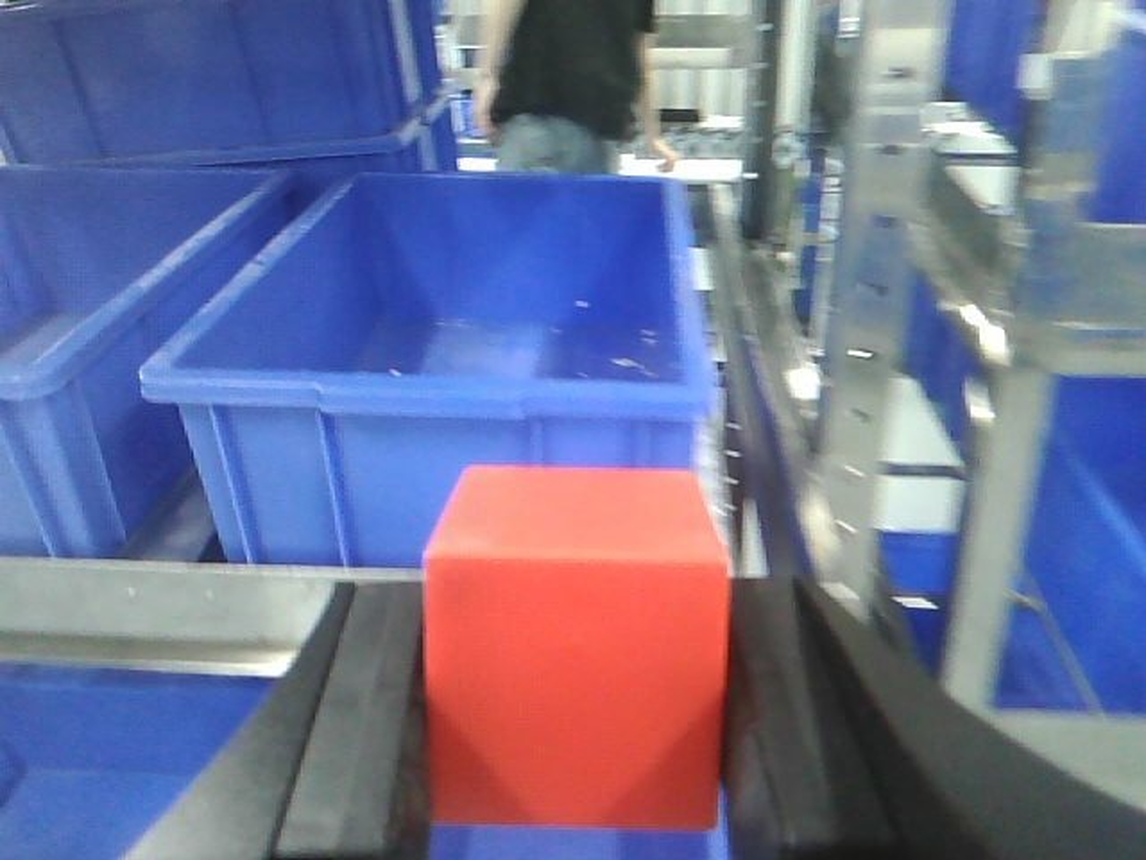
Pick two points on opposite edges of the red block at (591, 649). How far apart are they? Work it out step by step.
Actual size ≈ 3.4 cm
Endpoints: (425, 646), (727, 652)
Size in the image = √((727 - 425)² + (652 - 646)²) = 302 px
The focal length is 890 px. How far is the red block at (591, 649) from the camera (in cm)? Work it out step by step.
Depth = focal length · actual size / size in the image = 890 · 3.4 / 302 = 10.0 cm
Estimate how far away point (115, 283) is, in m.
0.980
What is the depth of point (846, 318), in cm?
68.9
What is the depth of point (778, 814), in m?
0.080
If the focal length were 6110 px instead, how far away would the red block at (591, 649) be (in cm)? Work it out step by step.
Depth = focal length · actual size / size in the image = 6110 · 3.4 / 302 = 68.8 cm
